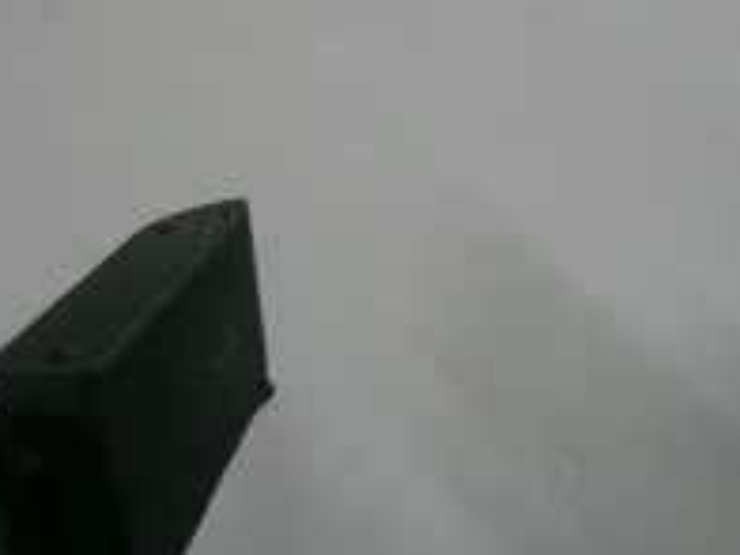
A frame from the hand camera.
Q1. How far is it from the spot at pixel column 443, row 394 over to the spot at pixel column 413, row 50 (cm)?
A1. 7.9 cm

Q2. Could you estimate how far the spot at pixel column 405, row 428 is from the camera (cm)?
A2. 13.6 cm

Q3. Can you tell how far the spot at pixel column 704, row 24 is from the camera (cm)?
A3. 15.3 cm

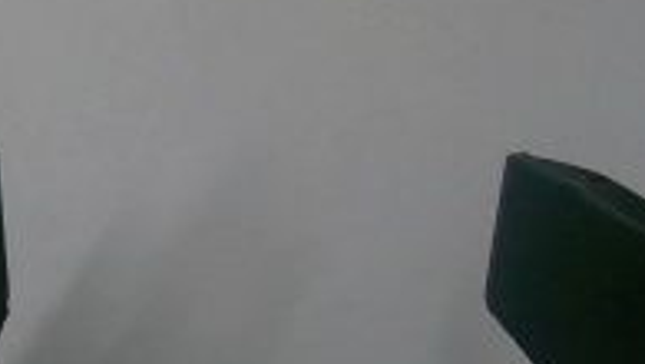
Q4. How far is it from the spot at pixel column 84, row 329 over to the spot at pixel column 494, row 104 (cm)?
A4. 11.2 cm

Q5. Could you estimate how far the spot at pixel column 84, row 329 is from the camera (cm)?
A5. 12.9 cm

Q6. Can you tell how far the spot at pixel column 550, row 87 is from the camera (cm)?
A6. 19.3 cm

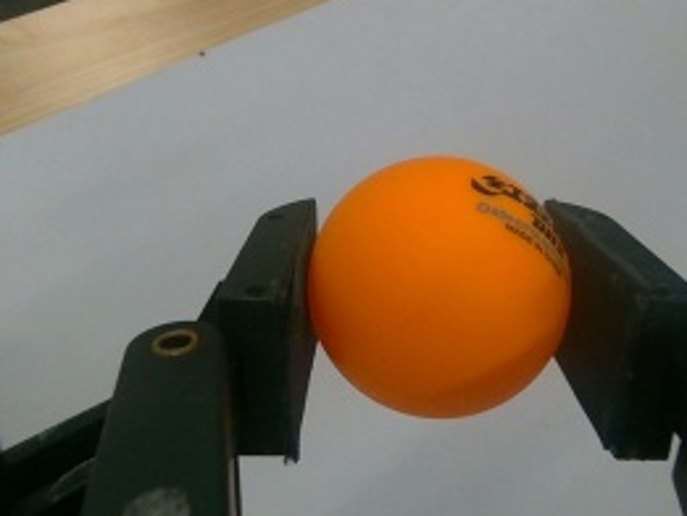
Q7. How far is it from the spot at pixel column 277, row 22 over to the spot at pixel column 277, row 198 (cm)?
A7. 12.5 cm

Q8. Could you estimate how far the spot at pixel column 393, row 290 is from the camera (cm)?
A8. 8.1 cm

Q9. Can you tell how far the spot at pixel column 430, row 322 is from the camera (cm)?
A9. 8.1 cm

